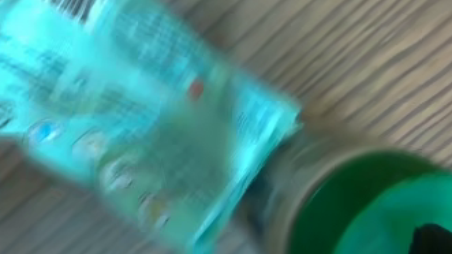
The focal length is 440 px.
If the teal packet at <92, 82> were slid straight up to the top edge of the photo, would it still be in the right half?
No.

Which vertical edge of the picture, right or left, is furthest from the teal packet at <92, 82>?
Right.

